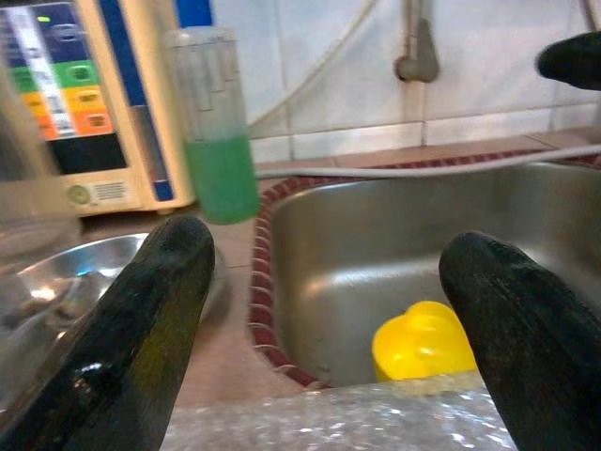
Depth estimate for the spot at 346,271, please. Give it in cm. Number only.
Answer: 49.8
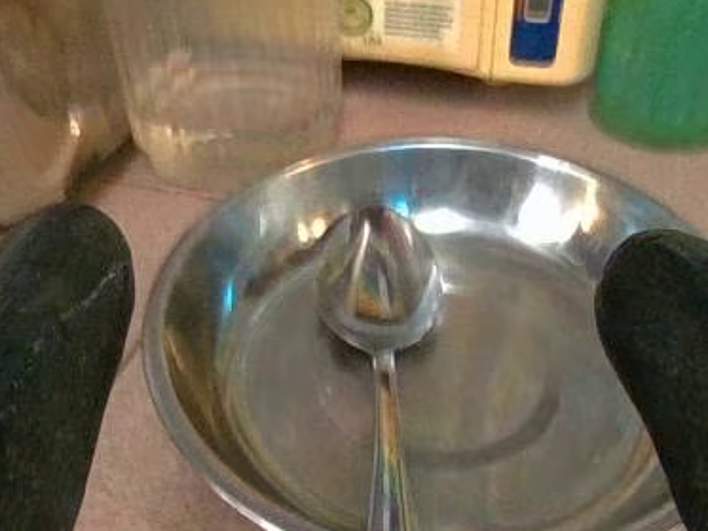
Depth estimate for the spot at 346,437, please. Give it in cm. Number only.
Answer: 21.4
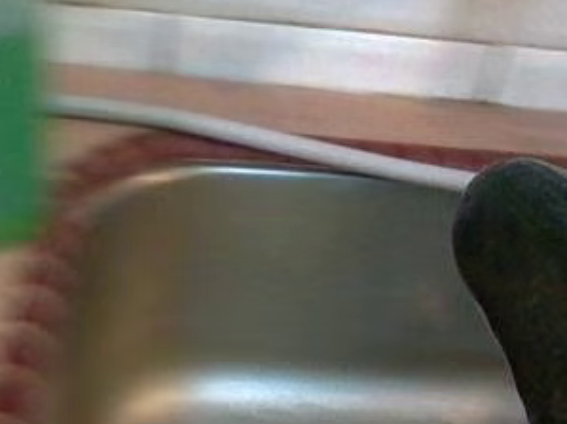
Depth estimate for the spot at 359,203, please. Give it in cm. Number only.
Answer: 38.5
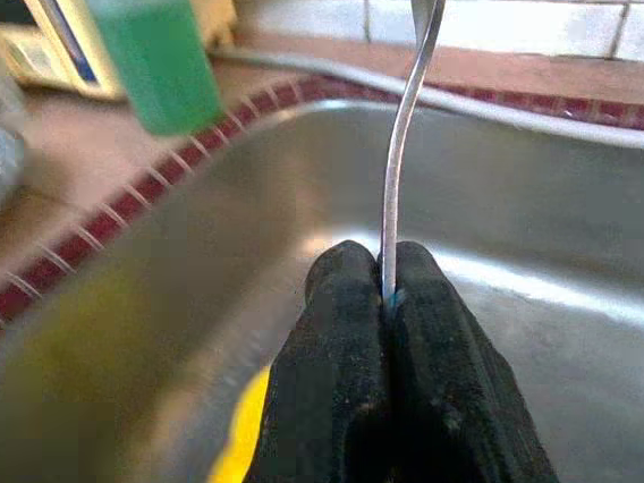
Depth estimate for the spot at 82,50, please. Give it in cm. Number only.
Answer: 30.1
